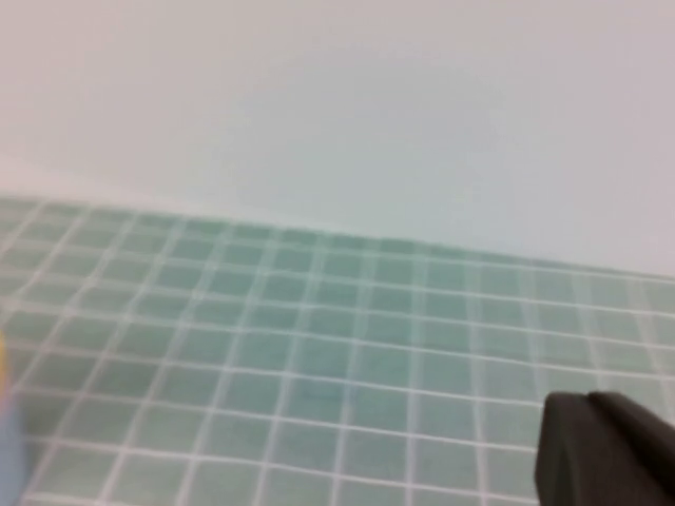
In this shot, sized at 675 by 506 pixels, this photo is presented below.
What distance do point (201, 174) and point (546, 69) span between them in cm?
31.2

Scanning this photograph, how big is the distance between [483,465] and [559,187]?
249 millimetres

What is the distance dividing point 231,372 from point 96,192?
26.6 centimetres

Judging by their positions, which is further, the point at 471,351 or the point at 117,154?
the point at 117,154

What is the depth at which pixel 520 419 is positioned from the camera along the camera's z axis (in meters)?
0.454

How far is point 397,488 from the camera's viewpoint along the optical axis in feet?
1.337

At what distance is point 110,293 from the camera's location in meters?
0.537

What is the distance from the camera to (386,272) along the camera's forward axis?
570 millimetres

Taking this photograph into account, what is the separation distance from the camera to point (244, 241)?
59.6 centimetres

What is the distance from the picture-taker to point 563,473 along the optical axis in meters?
0.098

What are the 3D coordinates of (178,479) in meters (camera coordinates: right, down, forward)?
(-0.095, 0.139, 0.407)

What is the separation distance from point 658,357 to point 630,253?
0.113 metres

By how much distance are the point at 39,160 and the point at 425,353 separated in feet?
1.346

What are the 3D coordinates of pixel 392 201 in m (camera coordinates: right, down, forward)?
(0.059, -0.054, 0.583)

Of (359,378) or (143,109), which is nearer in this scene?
(359,378)

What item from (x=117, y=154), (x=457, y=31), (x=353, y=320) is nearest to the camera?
(x=457, y=31)

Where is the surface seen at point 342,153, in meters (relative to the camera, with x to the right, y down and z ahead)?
(0.012, -0.093, 0.553)

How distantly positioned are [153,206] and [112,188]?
0.042 m

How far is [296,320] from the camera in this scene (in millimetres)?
520

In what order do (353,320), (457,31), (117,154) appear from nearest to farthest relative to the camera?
(457,31) < (353,320) < (117,154)

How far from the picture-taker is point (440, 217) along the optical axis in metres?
0.587

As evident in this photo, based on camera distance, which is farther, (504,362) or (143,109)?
(143,109)

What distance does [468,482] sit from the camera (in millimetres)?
414
